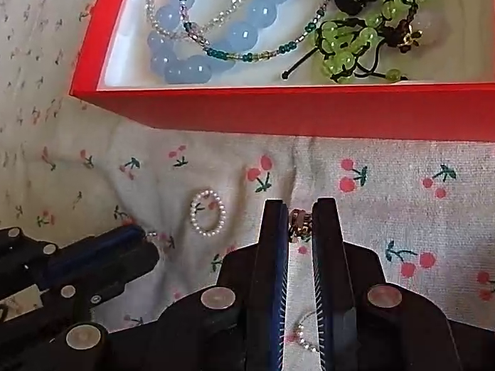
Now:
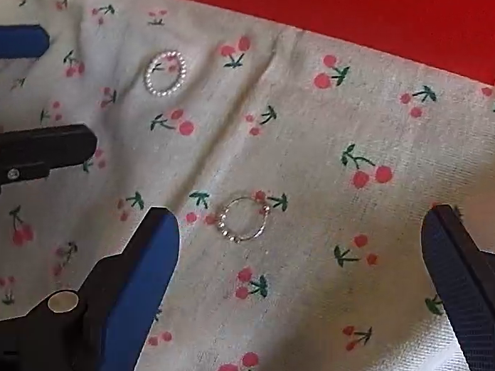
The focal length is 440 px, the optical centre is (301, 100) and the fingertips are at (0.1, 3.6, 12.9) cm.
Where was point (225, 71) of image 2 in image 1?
[258, 196]
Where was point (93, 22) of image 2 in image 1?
[124, 178]
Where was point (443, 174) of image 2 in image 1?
[480, 245]
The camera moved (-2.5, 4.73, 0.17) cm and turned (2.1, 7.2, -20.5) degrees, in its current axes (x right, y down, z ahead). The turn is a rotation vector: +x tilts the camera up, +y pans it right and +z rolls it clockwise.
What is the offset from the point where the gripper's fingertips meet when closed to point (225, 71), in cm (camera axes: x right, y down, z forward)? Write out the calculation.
In image 1: (258, 196)
Lens distortion: small
With the camera's turn undone = (258, 196) rotated by (-2.1, -7.2, 20.5) degrees = (167, 183)
Disparity in y = 183 − 71 = 112 px
Pixels from centre = 183 − 100 = 83 px
Depth = (focal length × move down − pixels from centre × move ahead) / disparity = (440 × 4.73 − 83 × 0.17) / 112 = (2081.2 − 14.11) / 112 = 2067.09 / 112 = 18.5 cm
Right of the camera = (x − centre x) × depth / focal length = (225 − 301) × 18.5 / 440 = -3.2 cm
Down from the camera = (y − centre y) × depth / focal length = (71 − 100) × 18.5 / 440 = -1.2 cm
Offset = (right, down, depth) − fingertips = (-3.2, -1.2, 18.5) − (0.1, 3.6, 12.9) = (-3.3, -4.8, 5.6) cm
Is that point where the fingertips would close? no
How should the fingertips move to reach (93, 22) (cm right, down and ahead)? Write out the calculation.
In image 1: (124, 178)
Lens distortion: too large to triangulate
Depth by eye ≈ 20.3 cm
Right of the camera ≈ -10.6 cm
Down from the camera ≈ -4.0 cm
Offset = (right, down, depth) − fingertips = (-10.6, -4.0, 20.3) − (0.1, 3.6, 12.9) = (-10.7, -7.6, 7.4) cm
Is that point where the fingertips would close? no
